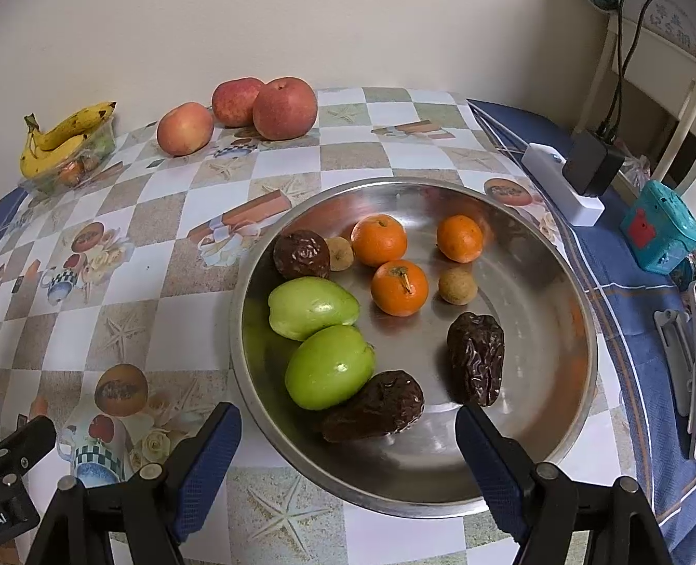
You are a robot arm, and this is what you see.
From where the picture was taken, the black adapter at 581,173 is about 24.9 centimetres away.
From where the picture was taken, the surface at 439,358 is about 19.1 centimetres away.
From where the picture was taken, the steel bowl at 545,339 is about 19.1 centimetres away.
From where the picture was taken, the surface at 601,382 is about 17.3 centimetres away.
